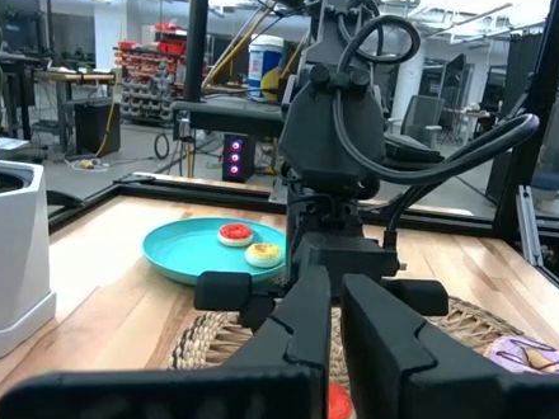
The arm's lateral step to align the jaws with the teal plate at (x=184, y=249) is 14.2 centimetres to the left.
The teal plate at (x=184, y=249) lies ahead of the gripper tips, along the gripper axis, by 31.9 centimetres.
